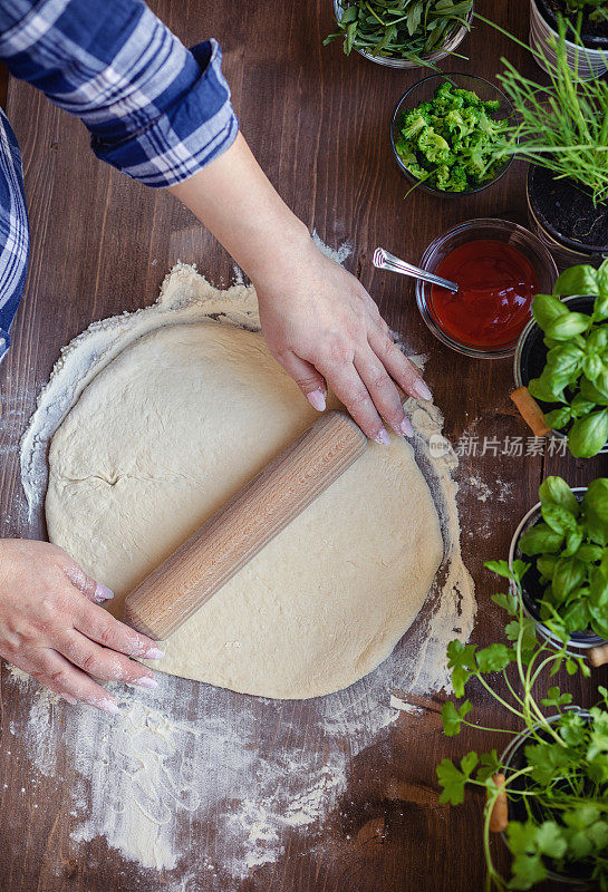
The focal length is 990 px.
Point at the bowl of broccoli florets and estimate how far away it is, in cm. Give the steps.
Pixel: (452, 134)
Opposite edges: (417, 186), (486, 80)
Span in the image = √((486 − 417)² + (186 − 80)²) = 126 px
Actual span ≈ 9.4 cm
Distance = focal length × actual span / span in the image = 990 × 9.4 / 126 = 73.9 cm
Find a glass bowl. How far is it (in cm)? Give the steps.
Pixel: (473, 235)
Opposite edges: (433, 333), (521, 226)
Span in the image = √((521 − 433)² + (333 − 226)²) = 139 px
Actual span ≈ 10.7 cm
Distance = focal length × actual span / span in the image = 990 × 10.7 / 139 = 76.2 cm
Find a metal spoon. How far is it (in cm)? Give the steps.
Pixel: (408, 269)
Opposite edges: (374, 255), (457, 289)
Span in the image = √((457 − 374)² + (289 − 255)²) = 90 px
Actual span ≈ 6.7 cm
Distance = focal length × actual span / span in the image = 990 × 6.7 / 90 = 73.7 cm
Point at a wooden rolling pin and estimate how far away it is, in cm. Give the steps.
Pixel: (243, 525)
Opposite edges: (134, 628), (353, 423)
Span in the image = √((353 − 134)² + (628 − 423)²) = 300 px
Actual span ≈ 22.2 cm
Distance = focal length × actual span / span in the image = 990 × 22.2 / 300 = 73.3 cm
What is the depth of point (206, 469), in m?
0.78
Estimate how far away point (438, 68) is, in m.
0.77
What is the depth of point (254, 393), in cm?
78.0
